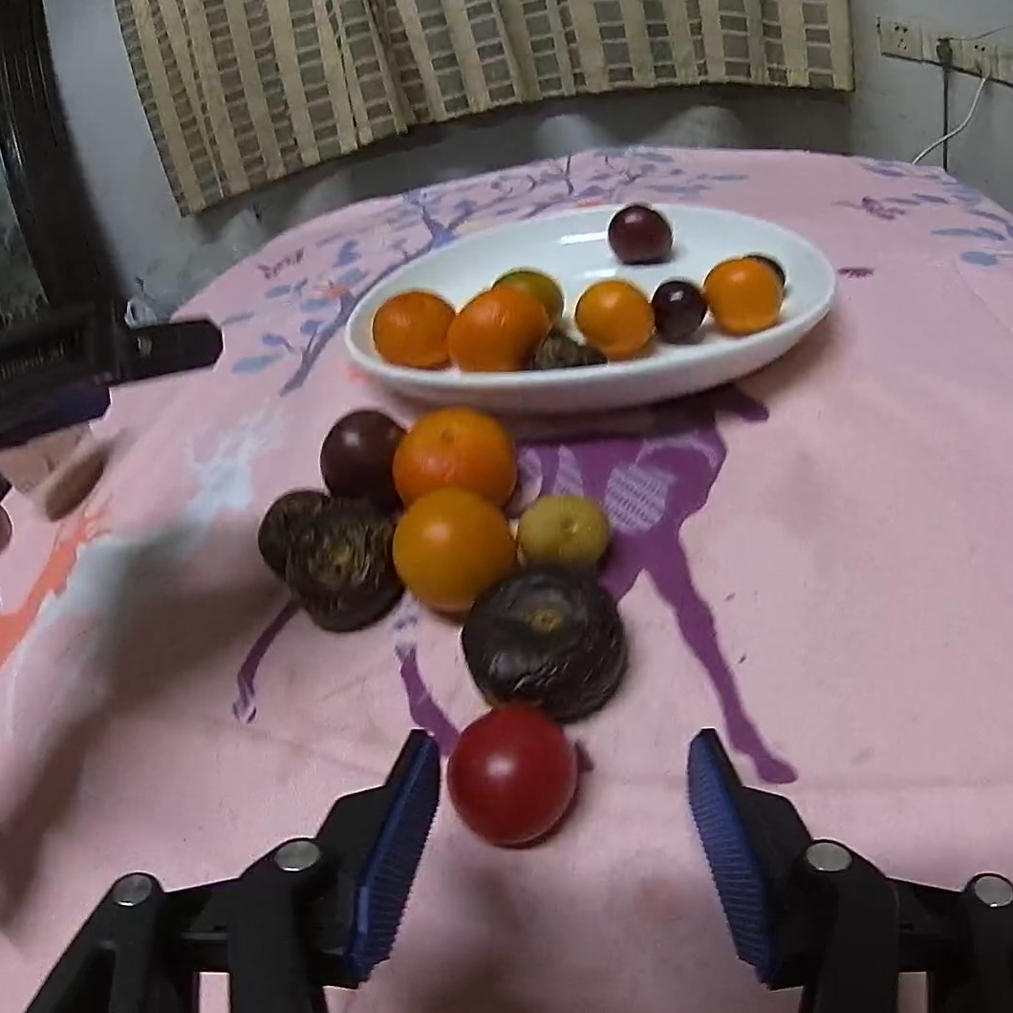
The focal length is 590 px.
If a sensor reports each object's distance from the lens in meters, which reading would be higher, the purple plum at (359, 452) or the red tomato at (512, 775)?

the purple plum

Along the image's horizontal, which way should someone push the purple plum at (359, 452) to move it toward the dark round fruit at (546, 643), right or left?

right

If the purple plum at (359, 452) tows the yellow-green fruit at (564, 529) behind it, which way is the pair heading in the image, left or right?

left

